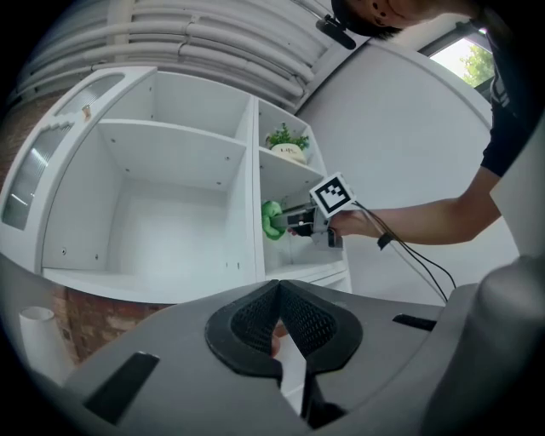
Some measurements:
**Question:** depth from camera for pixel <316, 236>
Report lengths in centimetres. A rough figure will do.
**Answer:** 26

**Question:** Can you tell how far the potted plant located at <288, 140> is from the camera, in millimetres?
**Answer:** 410

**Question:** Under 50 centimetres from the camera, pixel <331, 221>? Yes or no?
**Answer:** yes

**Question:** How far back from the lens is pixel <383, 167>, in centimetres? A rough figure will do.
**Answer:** 54

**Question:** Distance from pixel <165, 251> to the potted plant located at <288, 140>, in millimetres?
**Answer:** 538

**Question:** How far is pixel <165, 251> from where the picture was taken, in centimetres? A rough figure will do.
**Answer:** 32

